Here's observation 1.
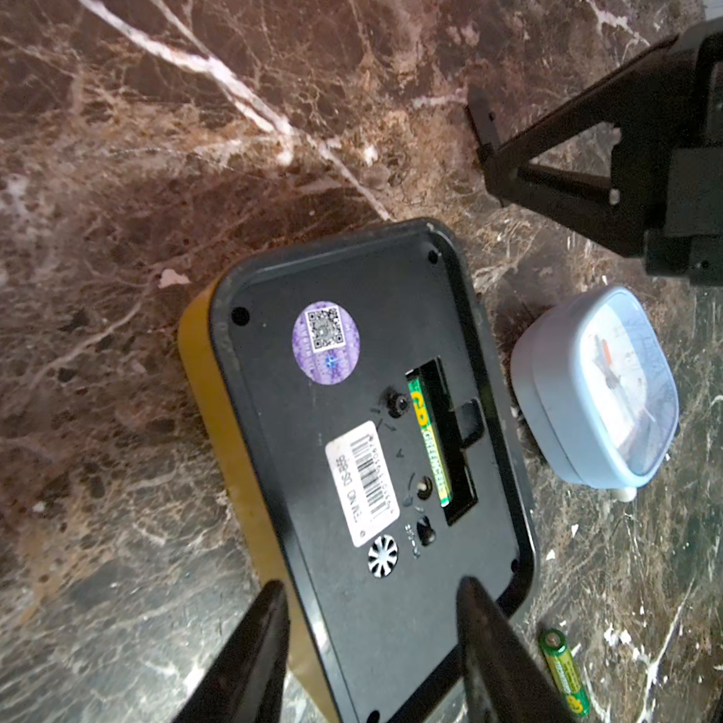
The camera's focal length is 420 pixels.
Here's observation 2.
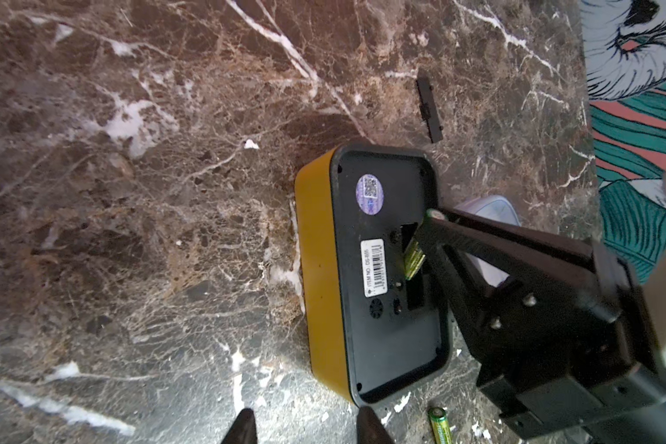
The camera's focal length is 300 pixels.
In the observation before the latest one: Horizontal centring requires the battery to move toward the left.
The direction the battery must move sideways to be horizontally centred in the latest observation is left.
